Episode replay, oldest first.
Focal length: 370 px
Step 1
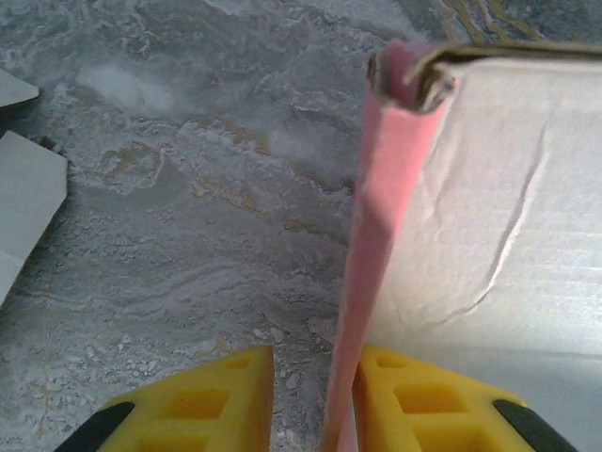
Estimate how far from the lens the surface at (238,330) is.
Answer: 12.5 centimeters
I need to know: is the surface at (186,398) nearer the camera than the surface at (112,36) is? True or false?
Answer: true
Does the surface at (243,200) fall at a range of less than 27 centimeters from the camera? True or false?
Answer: true
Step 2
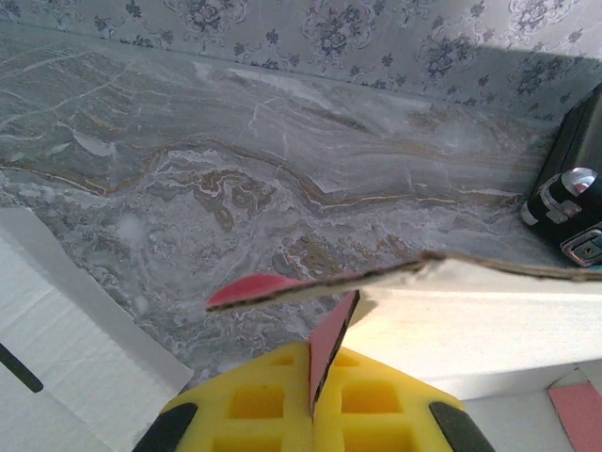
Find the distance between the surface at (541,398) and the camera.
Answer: 20.4 centimeters
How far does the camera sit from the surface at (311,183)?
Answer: 27.7 centimeters
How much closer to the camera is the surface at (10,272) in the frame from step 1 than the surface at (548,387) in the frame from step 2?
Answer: 9.1 centimeters
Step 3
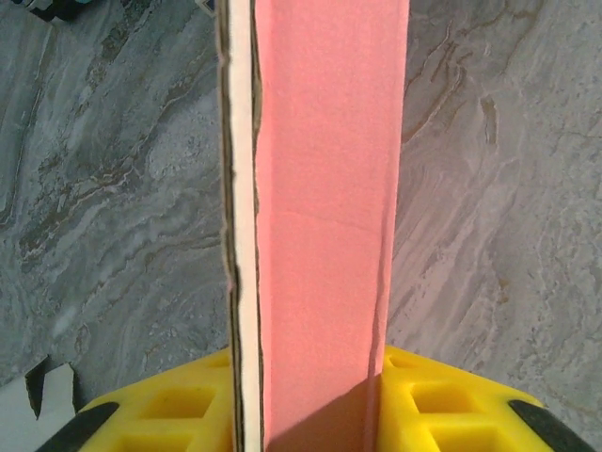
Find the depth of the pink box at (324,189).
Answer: 6.2 centimeters
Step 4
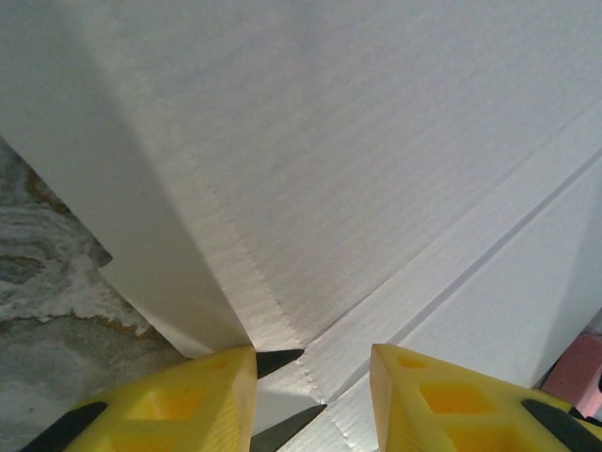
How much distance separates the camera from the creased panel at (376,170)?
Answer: 10.1 centimeters
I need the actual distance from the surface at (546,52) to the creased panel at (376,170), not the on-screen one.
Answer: 8.4 centimeters
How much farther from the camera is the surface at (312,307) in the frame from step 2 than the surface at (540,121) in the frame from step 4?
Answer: 8.0 centimeters
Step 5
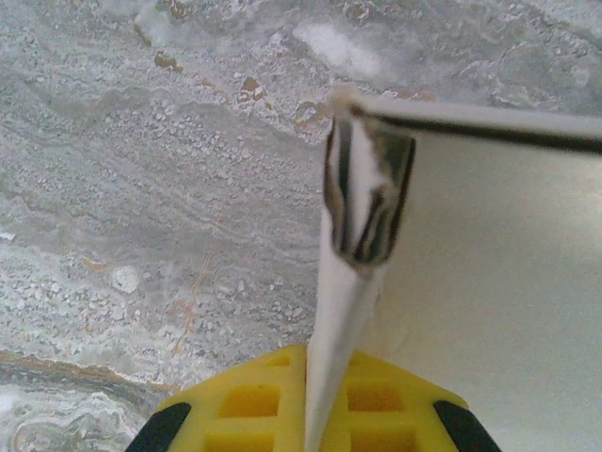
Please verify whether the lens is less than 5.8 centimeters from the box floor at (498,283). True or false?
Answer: false
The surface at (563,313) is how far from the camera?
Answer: 11.4 centimeters
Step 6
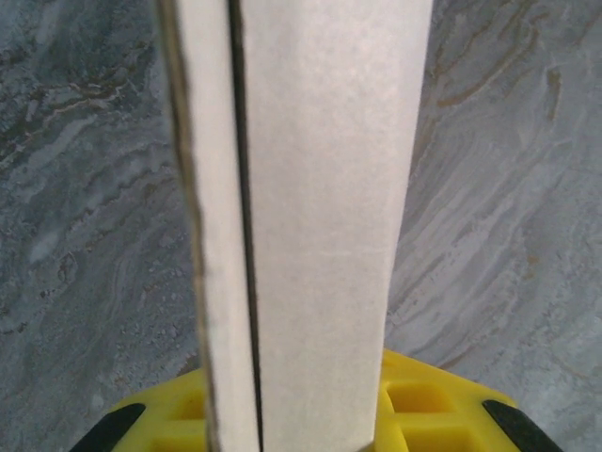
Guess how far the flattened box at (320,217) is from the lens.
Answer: 4.5 centimeters
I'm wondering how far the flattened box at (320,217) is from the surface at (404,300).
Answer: 15.9 centimeters
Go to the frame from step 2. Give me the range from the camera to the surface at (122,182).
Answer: 23.5 centimeters
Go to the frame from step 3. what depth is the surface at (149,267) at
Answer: 25.6 centimeters
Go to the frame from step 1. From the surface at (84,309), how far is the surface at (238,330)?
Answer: 5.4 centimeters
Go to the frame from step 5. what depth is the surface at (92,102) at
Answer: 14.1 centimeters
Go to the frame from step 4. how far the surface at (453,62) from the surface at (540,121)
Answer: 6.8 centimeters
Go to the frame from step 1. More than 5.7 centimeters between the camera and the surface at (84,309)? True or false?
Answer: true
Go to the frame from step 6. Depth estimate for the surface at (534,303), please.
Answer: 17.4 centimeters
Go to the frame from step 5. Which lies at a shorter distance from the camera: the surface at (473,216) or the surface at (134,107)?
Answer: the surface at (473,216)
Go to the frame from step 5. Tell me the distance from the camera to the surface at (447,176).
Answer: 11.8 centimeters
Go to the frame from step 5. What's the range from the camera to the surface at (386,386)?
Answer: 6.9 centimeters
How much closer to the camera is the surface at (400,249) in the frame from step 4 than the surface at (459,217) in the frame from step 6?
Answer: 5.9 centimeters
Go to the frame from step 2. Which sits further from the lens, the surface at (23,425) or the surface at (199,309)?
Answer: the surface at (199,309)
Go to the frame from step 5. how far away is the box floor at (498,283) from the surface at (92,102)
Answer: 16.0 centimeters
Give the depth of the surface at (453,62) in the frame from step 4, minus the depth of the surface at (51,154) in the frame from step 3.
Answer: -21.8 centimeters
